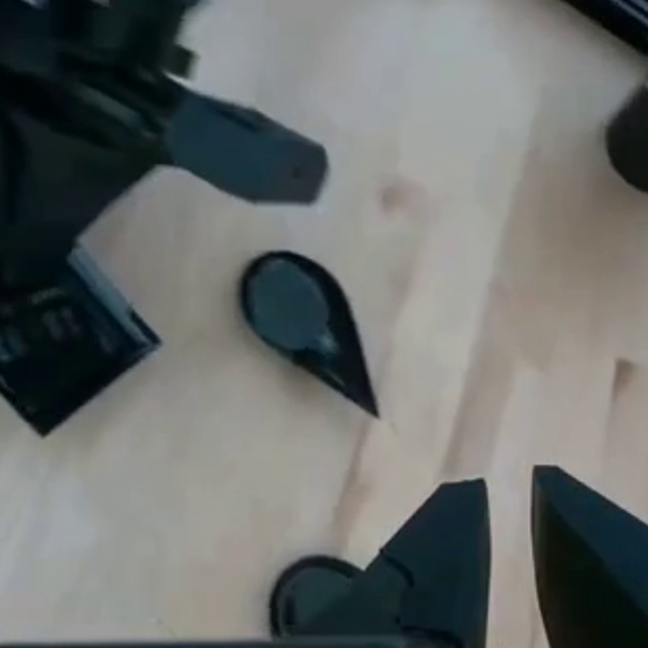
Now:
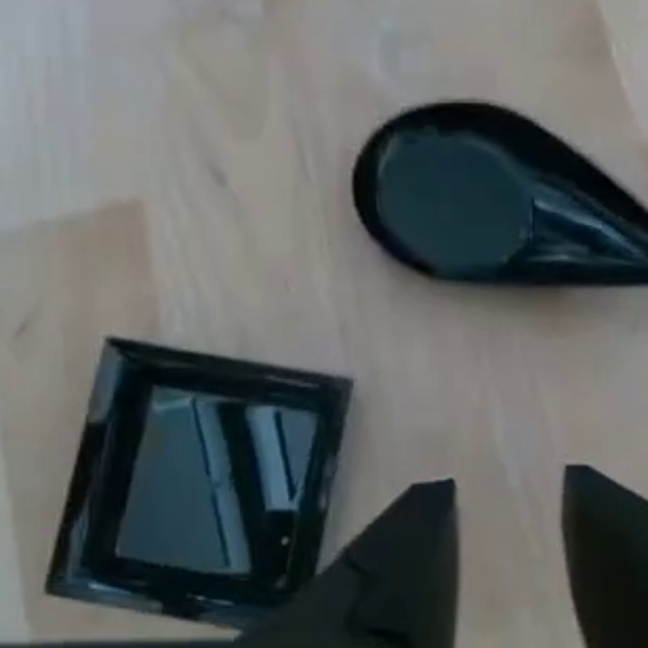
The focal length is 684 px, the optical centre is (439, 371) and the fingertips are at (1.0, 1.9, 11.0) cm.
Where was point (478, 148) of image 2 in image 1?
[313, 288]
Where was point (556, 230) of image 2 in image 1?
[324, 353]
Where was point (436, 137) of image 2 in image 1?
[297, 270]
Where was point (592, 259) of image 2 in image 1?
[330, 374]
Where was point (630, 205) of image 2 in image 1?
[362, 363]
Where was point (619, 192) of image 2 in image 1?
[361, 354]
